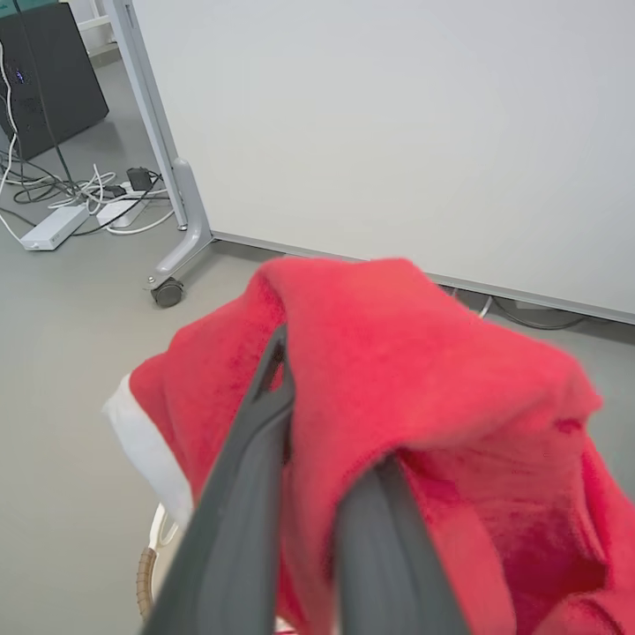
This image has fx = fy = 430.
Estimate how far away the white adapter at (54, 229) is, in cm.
115.9
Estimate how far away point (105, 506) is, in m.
0.60
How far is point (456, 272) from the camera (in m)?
0.75
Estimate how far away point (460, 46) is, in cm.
53.2
